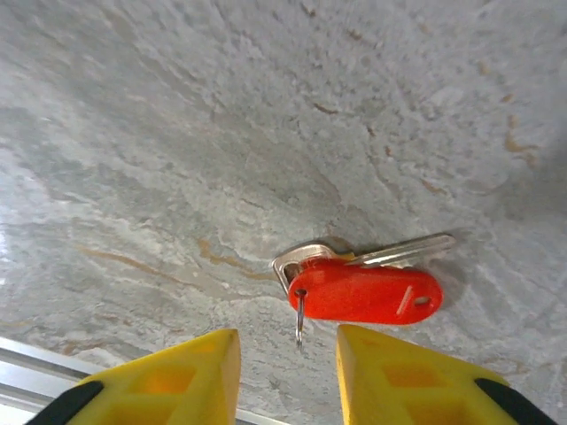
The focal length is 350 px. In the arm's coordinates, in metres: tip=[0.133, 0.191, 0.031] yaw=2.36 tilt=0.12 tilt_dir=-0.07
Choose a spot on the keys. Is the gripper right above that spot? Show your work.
Keys: at (363, 292)
Where the gripper would land: (293, 297)
Offset right in the picture: about 0.022 m
Offset up in the picture: about 0.002 m
Picture right, in the arm's axes = (cos(yaw), sin(yaw)) = (cos(2.36), sin(2.36)) = (-0.710, 0.704)
Picture up, in the arm's axes = (-sin(yaw), cos(yaw)) = (-0.704, -0.710)
Move = offset right * picture right + offset up * picture up = 0.022 * (-0.710, 0.704) + 0.002 * (-0.704, -0.710) = (-0.017, 0.014) m
New position = tip + move = (0.133, 0.191) + (-0.017, 0.014) = (0.116, 0.205) m
Length of the move = sqrt((-0.017)^2 + 0.014^2) = 0.022 m
Lined up (within 0.02 m)? 0.022 >= 0.02, so no
